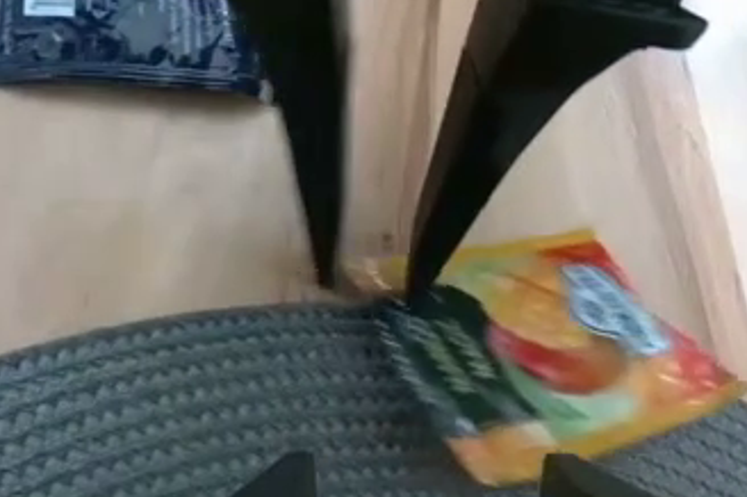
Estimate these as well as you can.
Which side of the dark sachet at x=108, y=12 is the inner side, facing the orange tea packet at x=543, y=365, in the image, right or left? Answer: right
A person faces the camera. To push the orange tea packet at x=543, y=365 toward the dark sachet at x=108, y=12, which way should they slide it, their right or left? Answer: right
If each object's y is its pixel distance from the top edge of the image, which is farther from zero, the dark sachet at x=108, y=12 or the orange tea packet at x=543, y=365? Answer: the orange tea packet
